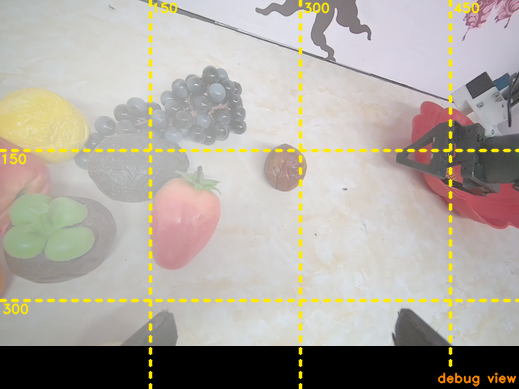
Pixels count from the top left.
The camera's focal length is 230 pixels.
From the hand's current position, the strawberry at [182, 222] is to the left.
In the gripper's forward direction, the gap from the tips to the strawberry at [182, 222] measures 10.1 centimeters.
